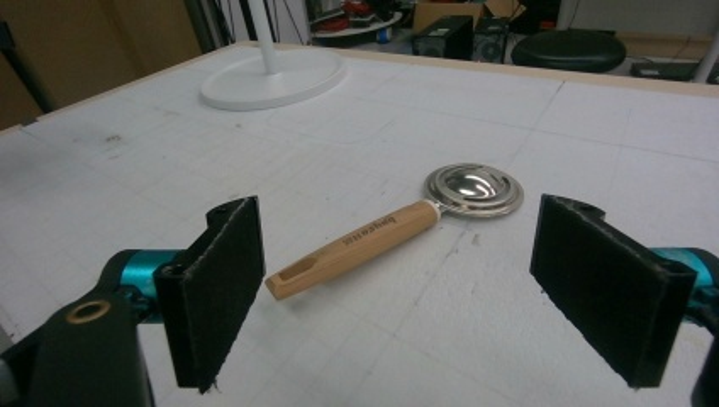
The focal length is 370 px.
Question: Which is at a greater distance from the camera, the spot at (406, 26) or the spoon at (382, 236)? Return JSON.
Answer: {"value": "spot at (406, 26)"}

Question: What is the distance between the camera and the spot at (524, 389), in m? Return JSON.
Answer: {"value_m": 0.169}

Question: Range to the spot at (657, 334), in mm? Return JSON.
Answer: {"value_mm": 63}

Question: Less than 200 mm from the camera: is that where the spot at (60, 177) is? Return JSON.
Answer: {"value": false}

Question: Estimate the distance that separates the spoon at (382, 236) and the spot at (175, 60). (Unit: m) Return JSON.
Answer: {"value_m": 2.128}

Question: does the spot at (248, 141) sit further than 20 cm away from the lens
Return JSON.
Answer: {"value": true}

